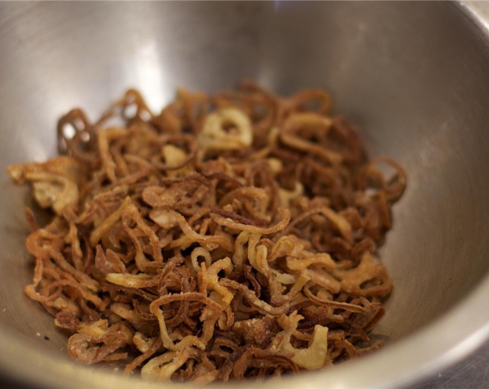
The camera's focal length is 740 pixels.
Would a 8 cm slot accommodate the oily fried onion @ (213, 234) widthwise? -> No
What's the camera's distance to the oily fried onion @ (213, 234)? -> 24.5 cm
